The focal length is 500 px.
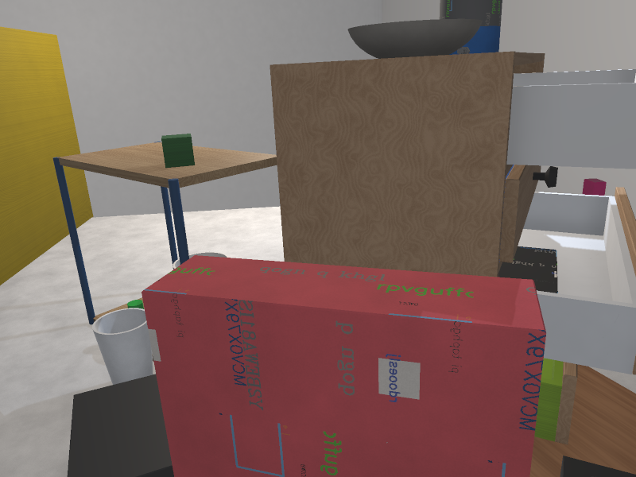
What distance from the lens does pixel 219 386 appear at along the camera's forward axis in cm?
27.2

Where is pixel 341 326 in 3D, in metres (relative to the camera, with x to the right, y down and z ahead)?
(0.011, 0.042, 0.237)

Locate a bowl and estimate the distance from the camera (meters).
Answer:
(414, 37), 0.557 meters

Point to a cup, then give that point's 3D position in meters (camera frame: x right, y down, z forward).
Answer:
(125, 347), at (-0.241, 0.135, 0.619)

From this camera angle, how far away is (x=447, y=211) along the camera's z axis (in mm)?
473

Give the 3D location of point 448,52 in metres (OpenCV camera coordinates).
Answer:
(0.157, -0.224, 0.596)

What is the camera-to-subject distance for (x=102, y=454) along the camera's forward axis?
425 mm

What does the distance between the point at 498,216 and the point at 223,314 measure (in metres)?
0.297

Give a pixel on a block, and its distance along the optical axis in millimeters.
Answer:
(177, 150), 623 millimeters

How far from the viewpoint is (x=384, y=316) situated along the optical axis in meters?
0.228

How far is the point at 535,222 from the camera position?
2.792 feet

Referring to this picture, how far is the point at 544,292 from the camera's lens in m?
0.479

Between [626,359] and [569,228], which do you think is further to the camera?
[569,228]

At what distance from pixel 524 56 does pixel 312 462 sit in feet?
1.413

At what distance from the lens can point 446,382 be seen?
0.753 ft

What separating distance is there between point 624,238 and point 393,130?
0.351 m

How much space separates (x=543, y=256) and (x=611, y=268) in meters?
0.087

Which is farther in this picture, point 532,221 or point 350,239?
point 532,221

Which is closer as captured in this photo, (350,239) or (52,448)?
(350,239)

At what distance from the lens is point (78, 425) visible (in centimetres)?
46.2
